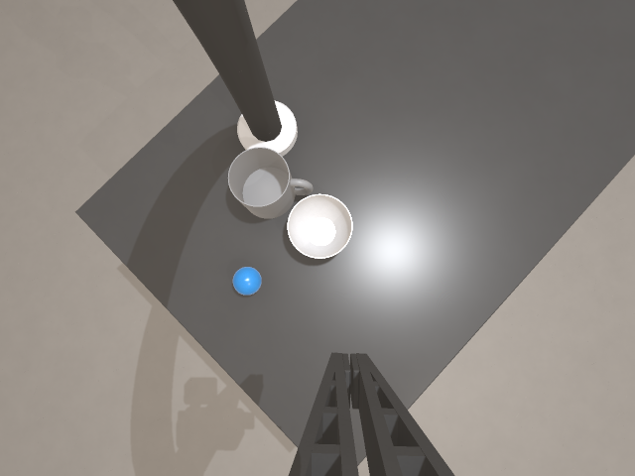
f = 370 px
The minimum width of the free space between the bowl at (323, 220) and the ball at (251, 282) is 6.5 cm.
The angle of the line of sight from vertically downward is 9°.
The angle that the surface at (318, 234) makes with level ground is 0°.
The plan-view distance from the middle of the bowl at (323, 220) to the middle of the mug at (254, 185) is 9.9 cm.
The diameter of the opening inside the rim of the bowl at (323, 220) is 8.5 cm.
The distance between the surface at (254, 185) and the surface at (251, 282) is 14.9 cm.
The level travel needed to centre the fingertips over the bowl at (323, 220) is 12.2 cm.
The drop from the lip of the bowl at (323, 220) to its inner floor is 4.6 cm.
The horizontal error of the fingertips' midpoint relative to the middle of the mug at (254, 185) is 20.7 cm.
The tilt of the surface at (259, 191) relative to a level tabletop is 0°.
